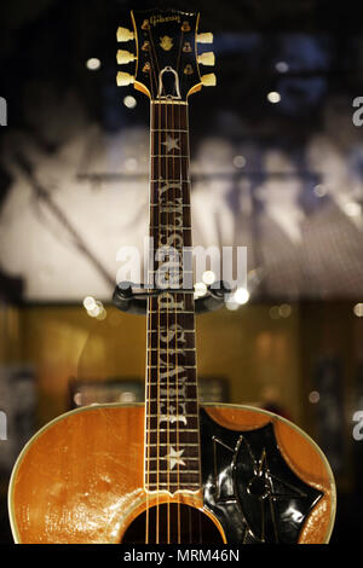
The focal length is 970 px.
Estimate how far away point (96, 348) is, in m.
1.336
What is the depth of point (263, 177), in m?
1.359
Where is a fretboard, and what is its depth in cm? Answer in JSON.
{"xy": [171, 313], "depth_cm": 111.2}
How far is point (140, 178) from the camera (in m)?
1.350
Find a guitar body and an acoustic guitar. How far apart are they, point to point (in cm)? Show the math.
Guitar body: pixel (120, 509), depth ≈ 105.3 cm
Acoustic guitar: pixel (172, 432), depth ≈ 108.5 cm
Offset in the image plane ≈ 9.7 cm
Depth offset = 108.5 − 105.3 = 3.2 cm
Total distance = √(offset in the image plane² + depth offset²) = √(9.7² + 3.2²) = 10.2 cm
